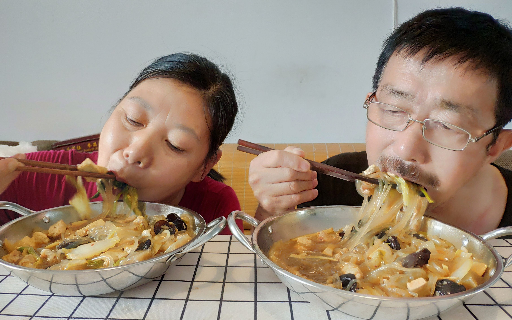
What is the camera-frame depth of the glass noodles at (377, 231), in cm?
33.3
